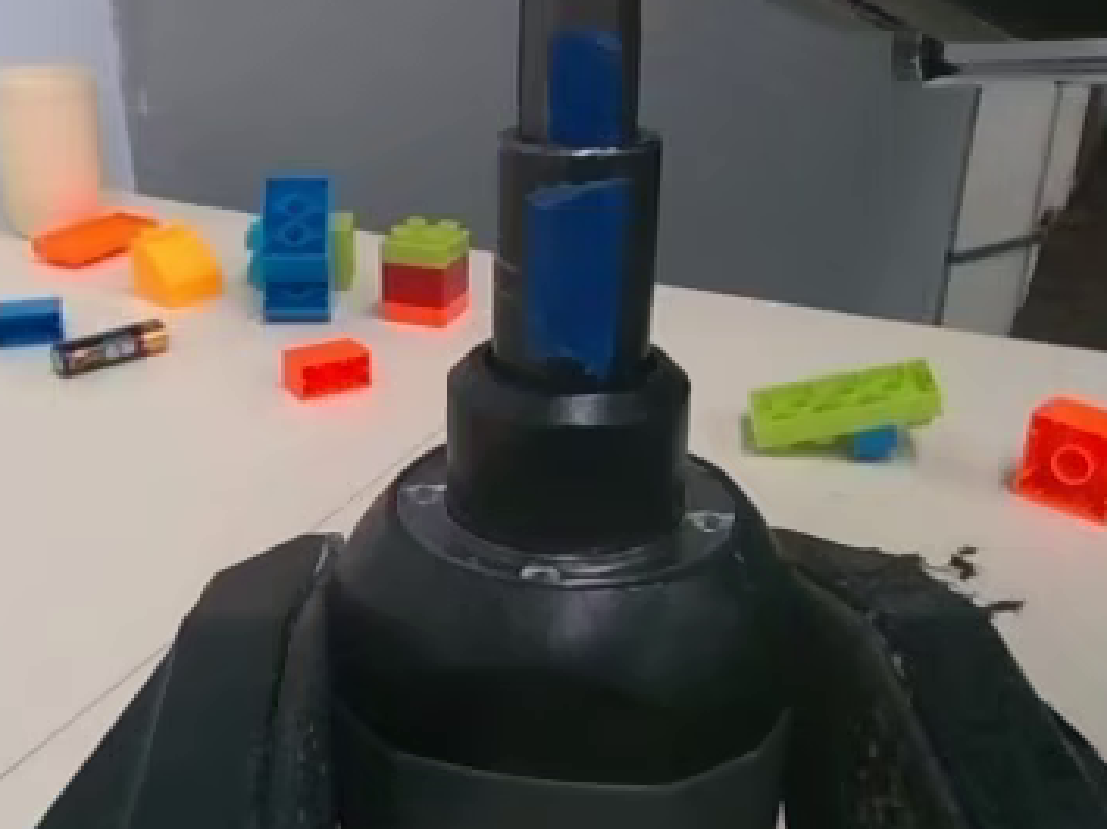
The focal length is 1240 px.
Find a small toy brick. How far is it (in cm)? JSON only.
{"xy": [1083, 448], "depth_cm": 38.5}
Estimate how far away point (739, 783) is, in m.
0.079
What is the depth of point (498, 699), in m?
0.076
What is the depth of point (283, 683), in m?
0.074
